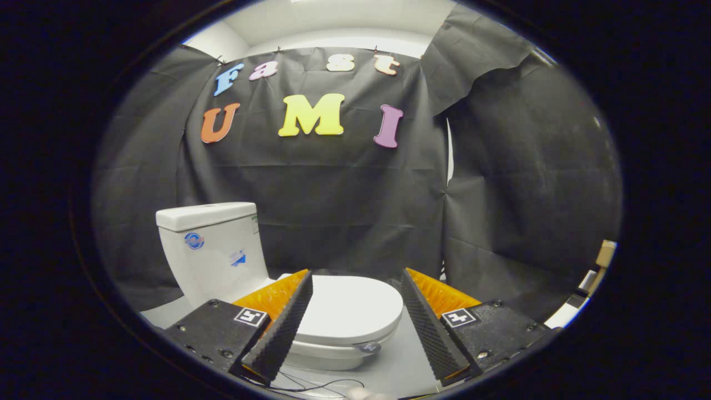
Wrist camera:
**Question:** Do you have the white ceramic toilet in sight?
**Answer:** yes

